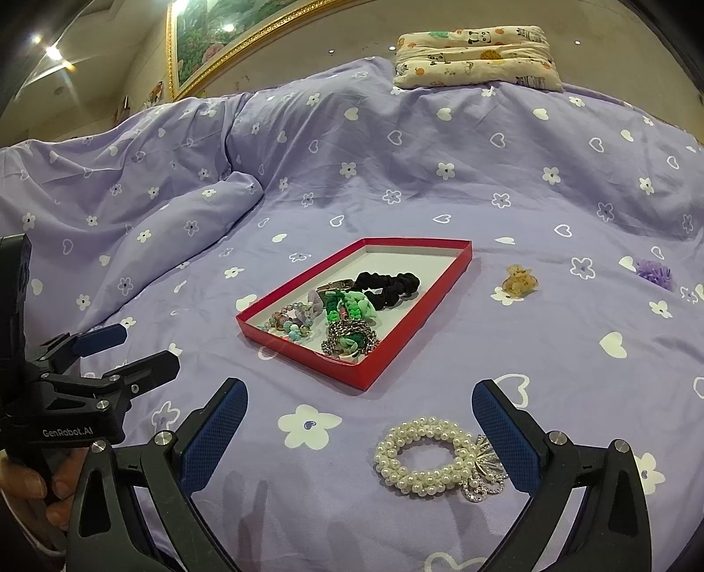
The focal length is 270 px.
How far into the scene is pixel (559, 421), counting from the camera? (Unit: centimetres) roughly 14 centimetres
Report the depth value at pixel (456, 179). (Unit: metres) roughly 0.53 metres
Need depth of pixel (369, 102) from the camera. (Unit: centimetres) roughly 54 centimetres
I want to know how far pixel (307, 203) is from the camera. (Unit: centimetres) roughly 69 centimetres
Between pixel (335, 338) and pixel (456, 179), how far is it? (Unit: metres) roughly 0.48 metres
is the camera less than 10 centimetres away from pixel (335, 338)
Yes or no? no
